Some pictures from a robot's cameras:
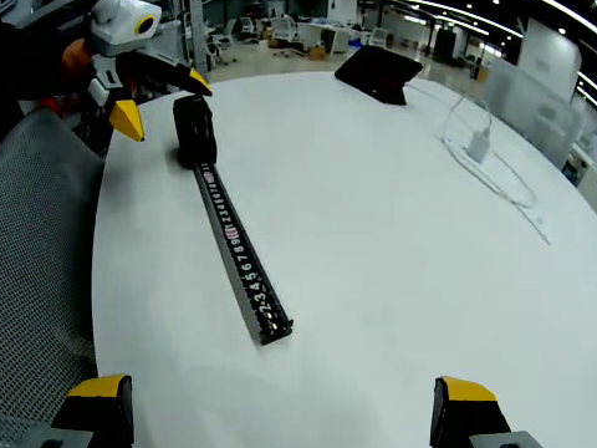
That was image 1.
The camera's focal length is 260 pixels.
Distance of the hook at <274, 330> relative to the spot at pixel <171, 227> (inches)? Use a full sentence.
Going straight from the spot at pixel <171, 227> to the hook at <274, 330> covers 5.9 in.
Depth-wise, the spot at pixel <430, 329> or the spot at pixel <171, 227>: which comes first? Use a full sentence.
Between the spot at pixel <171, 227> and the spot at pixel <430, 329>, the nearer to the camera turns out to be the spot at pixel <430, 329>.
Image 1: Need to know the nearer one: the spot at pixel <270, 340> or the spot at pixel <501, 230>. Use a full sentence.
Out of the spot at pixel <270, 340> and the spot at pixel <501, 230>, closest to the camera is the spot at pixel <270, 340>.
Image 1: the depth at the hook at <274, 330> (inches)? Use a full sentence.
The hook at <274, 330> is at a depth of 6.7 in.
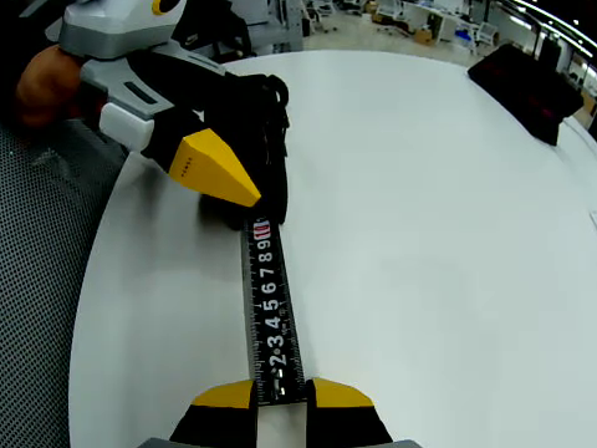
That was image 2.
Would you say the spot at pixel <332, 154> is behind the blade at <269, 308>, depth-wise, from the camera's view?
yep
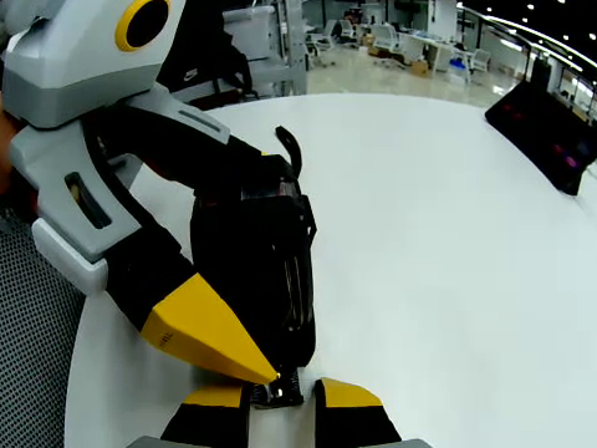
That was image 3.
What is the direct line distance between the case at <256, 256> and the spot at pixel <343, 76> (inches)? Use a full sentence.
A straight line from the case at <256, 256> to the spot at pixel <343, 76> would be 121.8 in long.
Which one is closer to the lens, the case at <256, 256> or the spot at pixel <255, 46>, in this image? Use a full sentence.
In this photo, of the case at <256, 256> and the spot at pixel <255, 46>, the one closer to the camera is the case at <256, 256>.
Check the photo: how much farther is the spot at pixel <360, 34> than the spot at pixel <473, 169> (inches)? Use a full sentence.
In this image, the spot at pixel <360, 34> is behind the spot at pixel <473, 169> by roughly 128.0 in.
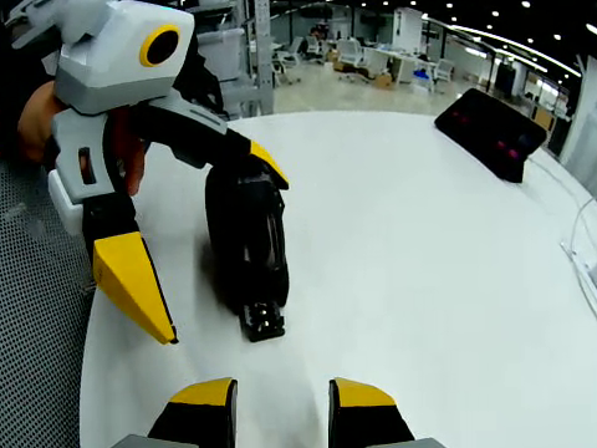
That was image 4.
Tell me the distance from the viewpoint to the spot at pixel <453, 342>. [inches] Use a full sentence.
The spot at pixel <453, 342> lies at roughly 6.3 in from the camera.
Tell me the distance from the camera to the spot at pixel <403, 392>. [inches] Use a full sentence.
The spot at pixel <403, 392> appears at a camera distance of 5.4 in.
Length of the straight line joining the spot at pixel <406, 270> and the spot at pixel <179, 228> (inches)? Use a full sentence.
The estimated distance from the spot at pixel <179, 228> to the spot at pixel <406, 270> is 8.4 in.
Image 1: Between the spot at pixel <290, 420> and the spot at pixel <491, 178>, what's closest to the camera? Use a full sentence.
Comparing how far the spot at pixel <290, 420> and the spot at pixel <491, 178> are from the camera, the nearer is the spot at pixel <290, 420>.
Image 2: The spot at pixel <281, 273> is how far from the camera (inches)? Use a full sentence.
In camera coordinates, the spot at pixel <281, 273> has a depth of 5.5 in.
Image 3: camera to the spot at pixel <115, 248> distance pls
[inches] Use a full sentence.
The camera sees the spot at pixel <115, 248> at a depth of 2.6 in.
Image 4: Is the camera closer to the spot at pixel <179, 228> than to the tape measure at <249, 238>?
nope
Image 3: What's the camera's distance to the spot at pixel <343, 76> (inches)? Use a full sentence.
Relative to the camera, the spot at pixel <343, 76> sits at a depth of 103.7 in.
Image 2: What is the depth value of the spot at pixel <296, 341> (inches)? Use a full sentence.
By my estimate, the spot at pixel <296, 341> is 4.4 in from the camera.
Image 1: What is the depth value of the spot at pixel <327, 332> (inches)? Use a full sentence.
The z-distance from the camera to the spot at pixel <327, 332> is 7.3 in.
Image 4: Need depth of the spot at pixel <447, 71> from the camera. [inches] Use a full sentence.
The camera sees the spot at pixel <447, 71> at a depth of 134.8 in.
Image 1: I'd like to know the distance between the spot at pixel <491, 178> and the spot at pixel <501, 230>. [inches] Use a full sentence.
From the spot at pixel <491, 178> to the spot at pixel <501, 230> it is 5.5 in.
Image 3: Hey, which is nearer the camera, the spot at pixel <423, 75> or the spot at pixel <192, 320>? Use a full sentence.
For the spot at pixel <423, 75> versus the spot at pixel <192, 320>, closer to the camera is the spot at pixel <192, 320>.
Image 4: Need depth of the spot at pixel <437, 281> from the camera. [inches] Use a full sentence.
The distance from the camera to the spot at pixel <437, 281> is 8.0 in.
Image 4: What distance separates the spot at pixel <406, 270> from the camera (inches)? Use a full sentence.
Seen from the camera, the spot at pixel <406, 270> lies at a depth of 8.3 in.
